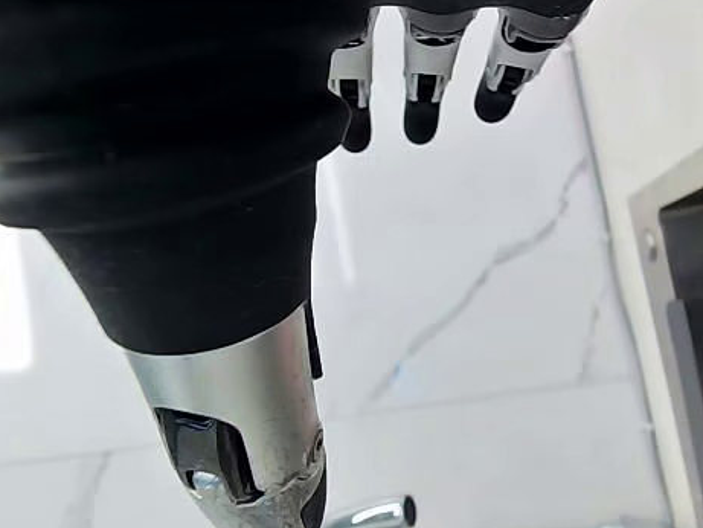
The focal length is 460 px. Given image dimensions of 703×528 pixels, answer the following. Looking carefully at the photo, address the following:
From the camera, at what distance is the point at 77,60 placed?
0.040 meters

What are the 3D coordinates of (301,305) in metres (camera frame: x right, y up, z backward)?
(-0.007, -0.006, -0.067)

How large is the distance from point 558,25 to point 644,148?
338 millimetres

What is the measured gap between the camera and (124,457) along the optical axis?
57.2cm

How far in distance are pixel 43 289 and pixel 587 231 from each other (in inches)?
26.13

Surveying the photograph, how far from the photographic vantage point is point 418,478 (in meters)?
0.556

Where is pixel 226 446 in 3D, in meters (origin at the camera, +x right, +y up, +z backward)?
(-0.018, -0.026, -0.070)

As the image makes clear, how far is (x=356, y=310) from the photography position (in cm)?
58.1

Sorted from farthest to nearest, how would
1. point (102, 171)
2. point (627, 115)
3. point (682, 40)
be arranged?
point (627, 115) → point (682, 40) → point (102, 171)

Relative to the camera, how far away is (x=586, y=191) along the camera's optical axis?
0.513 m

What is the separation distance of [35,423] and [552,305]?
64.2cm

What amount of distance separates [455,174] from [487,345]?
20.8cm

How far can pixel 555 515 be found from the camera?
20.36 inches

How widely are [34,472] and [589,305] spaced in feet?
2.282

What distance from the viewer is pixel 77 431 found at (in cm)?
58.6

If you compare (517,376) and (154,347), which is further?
(517,376)

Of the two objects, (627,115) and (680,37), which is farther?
(627,115)

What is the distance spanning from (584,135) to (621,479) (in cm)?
38.4

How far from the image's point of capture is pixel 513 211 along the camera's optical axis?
0.535 m

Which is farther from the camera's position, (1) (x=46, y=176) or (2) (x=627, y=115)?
(2) (x=627, y=115)

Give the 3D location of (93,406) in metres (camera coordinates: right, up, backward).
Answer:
(-0.310, -0.171, -0.582)

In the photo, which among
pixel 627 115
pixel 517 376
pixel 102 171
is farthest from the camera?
pixel 517 376

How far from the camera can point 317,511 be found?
87mm
